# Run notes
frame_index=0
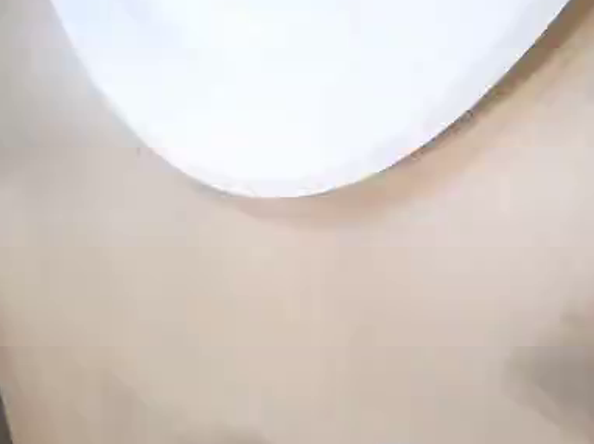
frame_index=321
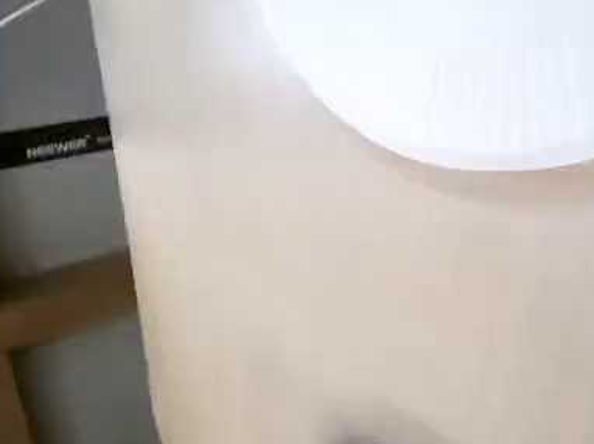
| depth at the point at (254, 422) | 27.9 centimetres |
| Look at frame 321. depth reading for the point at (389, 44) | 14.3 centimetres |
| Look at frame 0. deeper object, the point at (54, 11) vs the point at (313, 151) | the point at (54, 11) |
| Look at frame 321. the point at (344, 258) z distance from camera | 18.8 centimetres |
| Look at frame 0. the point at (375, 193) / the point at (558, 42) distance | 4.7 centimetres |
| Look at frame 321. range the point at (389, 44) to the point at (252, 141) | 8.2 centimetres |
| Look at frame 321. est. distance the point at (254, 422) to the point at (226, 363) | 3.4 centimetres |
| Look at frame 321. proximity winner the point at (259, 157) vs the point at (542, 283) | the point at (542, 283) |
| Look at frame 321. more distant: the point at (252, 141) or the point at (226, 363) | the point at (226, 363) |
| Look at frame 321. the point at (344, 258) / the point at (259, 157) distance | 5.4 centimetres |
